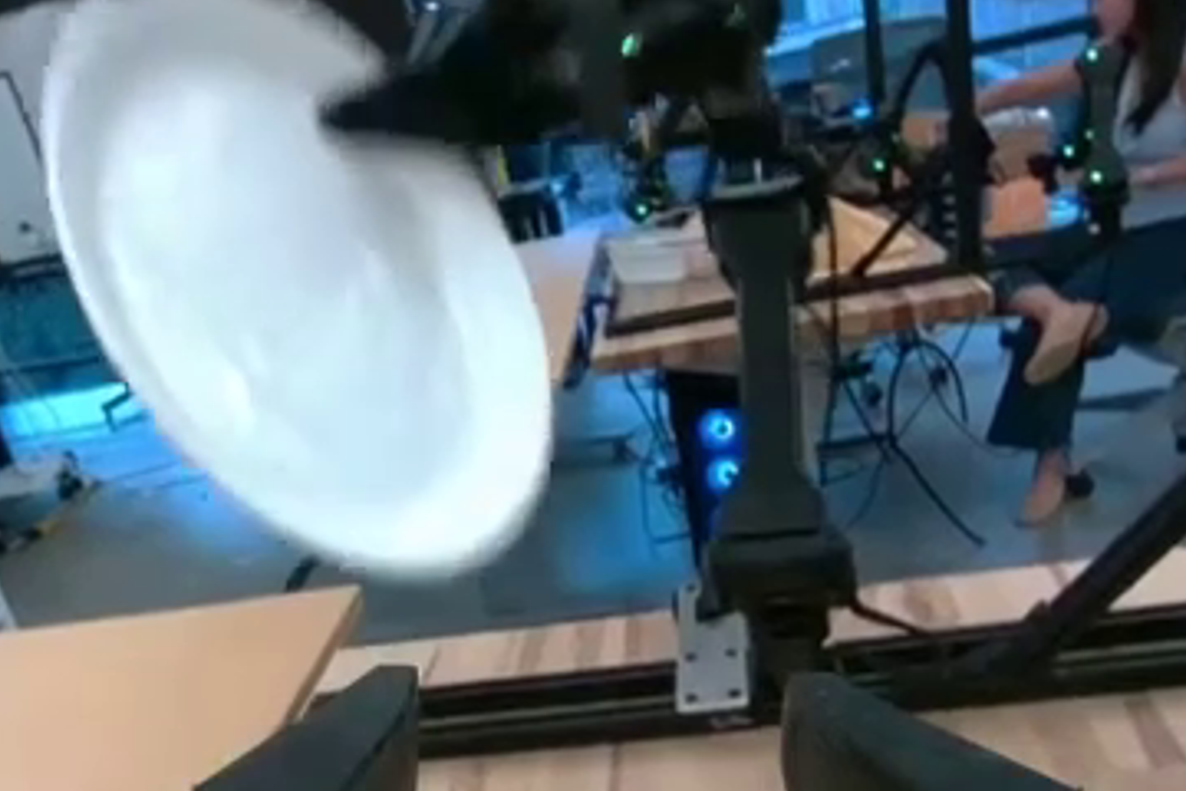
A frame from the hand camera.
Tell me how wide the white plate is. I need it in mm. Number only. 235
